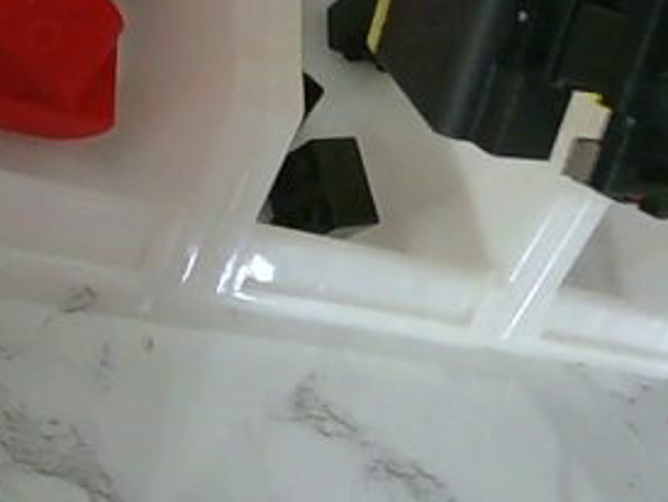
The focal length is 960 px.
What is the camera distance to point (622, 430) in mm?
419

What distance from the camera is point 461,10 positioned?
22.2 centimetres

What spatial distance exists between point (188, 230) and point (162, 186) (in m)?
0.02

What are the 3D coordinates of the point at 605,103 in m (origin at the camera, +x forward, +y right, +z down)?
(0.204, 0.055, -0.031)

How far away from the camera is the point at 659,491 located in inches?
16.56

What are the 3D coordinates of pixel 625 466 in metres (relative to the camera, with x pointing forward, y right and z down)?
(0.414, 0.115, 0.085)

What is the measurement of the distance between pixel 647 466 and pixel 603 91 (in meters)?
0.26

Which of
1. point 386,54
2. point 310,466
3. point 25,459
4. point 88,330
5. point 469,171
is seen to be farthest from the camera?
point 469,171

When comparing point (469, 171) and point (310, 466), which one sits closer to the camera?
point (310, 466)

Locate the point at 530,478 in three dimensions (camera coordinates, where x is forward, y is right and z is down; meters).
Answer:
(0.381, 0.071, 0.084)

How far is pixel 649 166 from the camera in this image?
213mm

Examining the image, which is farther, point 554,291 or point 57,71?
point 554,291

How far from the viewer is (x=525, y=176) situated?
33.3cm

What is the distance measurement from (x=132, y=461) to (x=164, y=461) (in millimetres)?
11

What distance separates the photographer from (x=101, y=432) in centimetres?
28.4

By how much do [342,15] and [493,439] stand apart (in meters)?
0.17

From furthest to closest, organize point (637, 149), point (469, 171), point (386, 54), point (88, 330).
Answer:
point (469, 171) > point (88, 330) > point (386, 54) > point (637, 149)

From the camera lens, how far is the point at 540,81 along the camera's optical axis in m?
0.22

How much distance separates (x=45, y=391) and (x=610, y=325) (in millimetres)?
208

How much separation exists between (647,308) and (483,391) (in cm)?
6.8

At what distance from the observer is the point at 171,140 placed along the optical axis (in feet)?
0.90

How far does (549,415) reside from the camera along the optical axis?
1.303 feet

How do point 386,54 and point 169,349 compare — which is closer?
point 386,54
